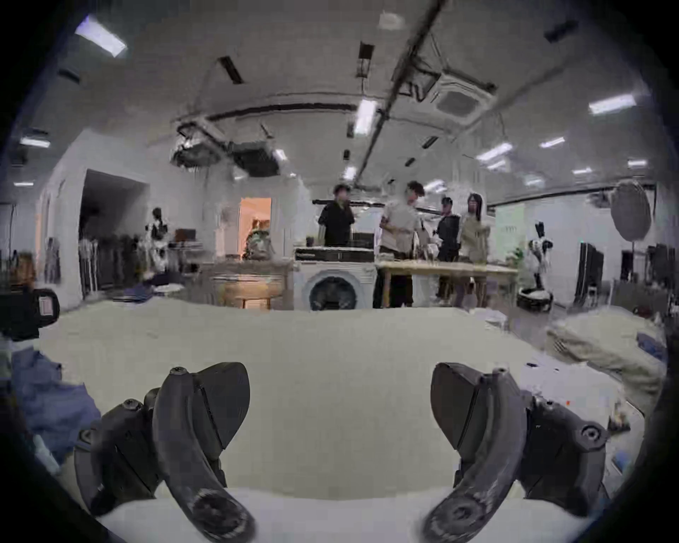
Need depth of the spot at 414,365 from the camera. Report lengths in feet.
1.6
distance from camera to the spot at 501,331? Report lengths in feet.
2.1
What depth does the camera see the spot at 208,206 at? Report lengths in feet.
16.8
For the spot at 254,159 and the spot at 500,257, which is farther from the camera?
spot at 254,159
